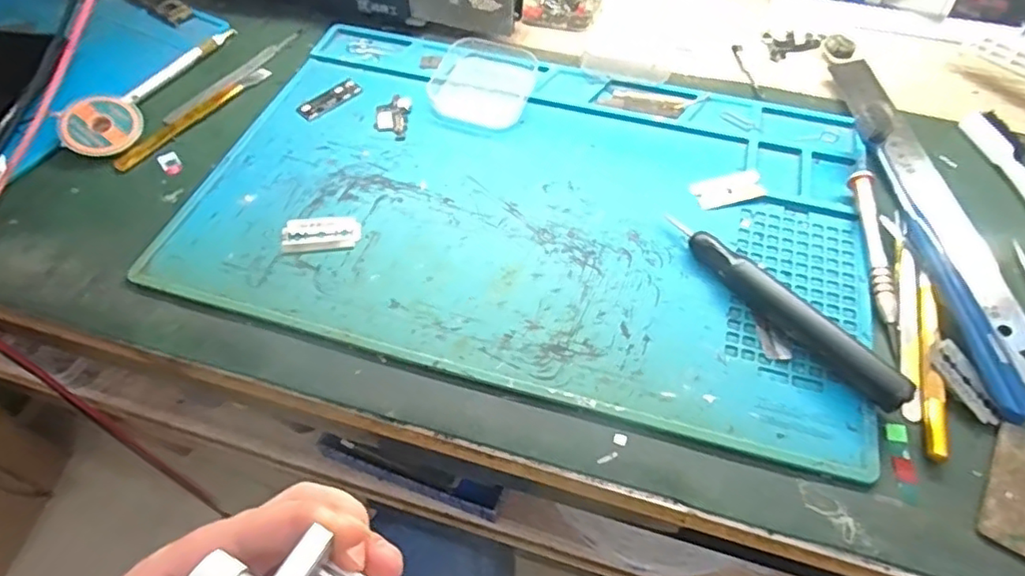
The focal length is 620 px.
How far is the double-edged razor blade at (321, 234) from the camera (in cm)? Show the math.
Opposite edges: (281, 237), (361, 231)
Real size: about 4.6 cm
Apparent size = sqrt((361 - 281)^2 + (237 - 231)^2) = 80 px
Distance from the camera = focal length * real size / apparent size = 620 * 4.6 / 80 = 35.6 cm
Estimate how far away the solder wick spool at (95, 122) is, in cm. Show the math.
Opposite edges: (57, 126), (143, 126)
Real size: about 5.5 cm
Apparent size = 143 - 57 = 86 px
Distance from the camera = focal length * real size / apparent size = 620 * 5.5 / 86 = 39.7 cm
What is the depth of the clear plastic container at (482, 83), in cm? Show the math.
Opposite edges: (433, 71), (531, 94)
Real size: about 6.8 cm
Apparent size = sqrt((531 - 433)^2 + (94 - 71)^2) = 101 px
Distance from the camera = focal length * real size / apparent size = 620 * 6.8 / 101 = 41.7 cm
